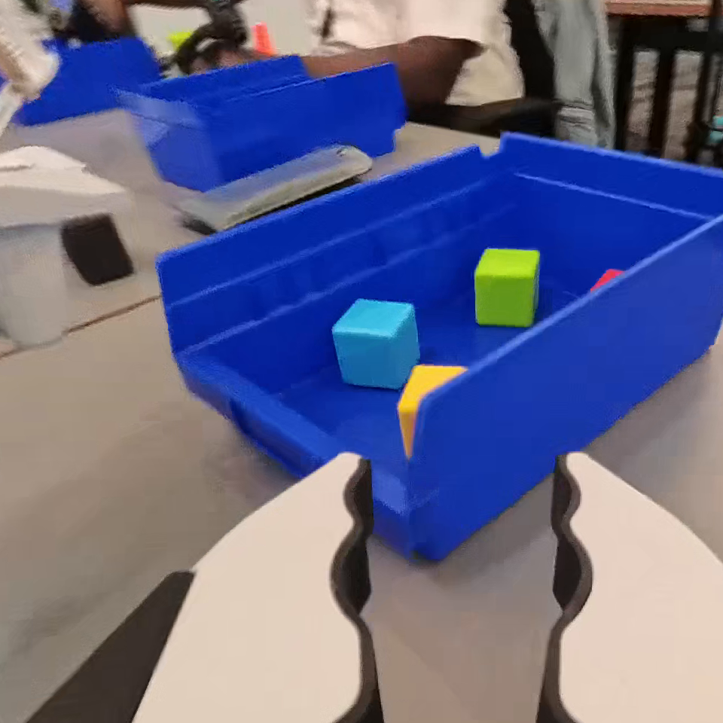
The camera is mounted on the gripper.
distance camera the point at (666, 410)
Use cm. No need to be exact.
about 35 centimetres
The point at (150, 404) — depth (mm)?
about 443 millimetres
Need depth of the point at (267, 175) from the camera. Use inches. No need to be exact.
about 31 inches
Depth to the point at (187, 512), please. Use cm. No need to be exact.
about 34 centimetres
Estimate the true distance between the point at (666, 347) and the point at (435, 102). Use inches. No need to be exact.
about 36 inches
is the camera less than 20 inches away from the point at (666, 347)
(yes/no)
yes
